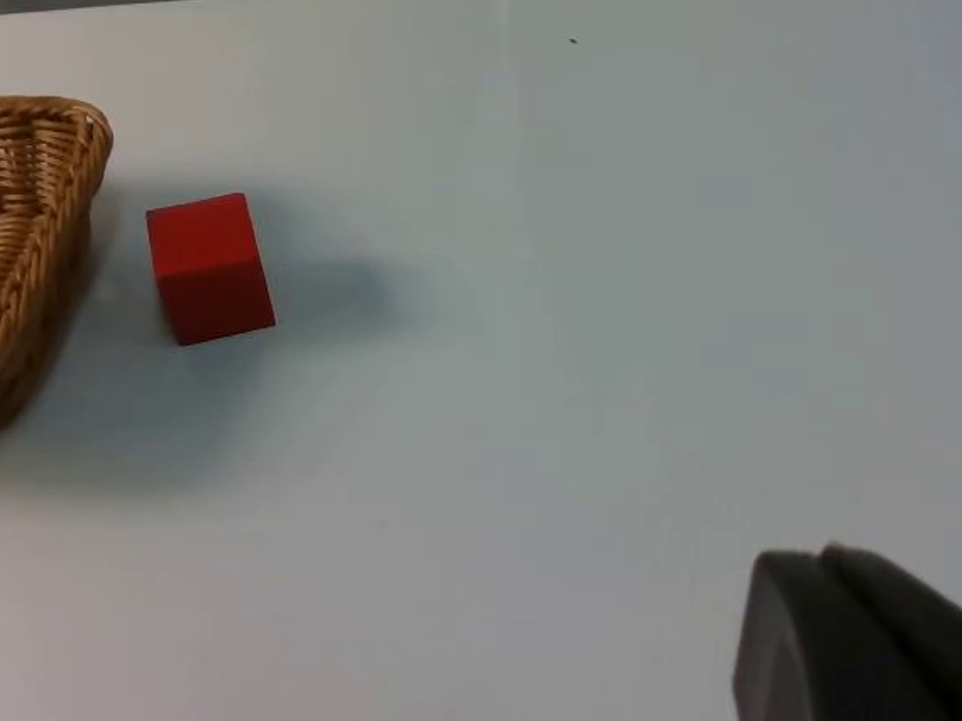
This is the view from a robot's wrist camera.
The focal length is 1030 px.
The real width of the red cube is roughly 4.9 centimeters.
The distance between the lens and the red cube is 48.5 centimeters.
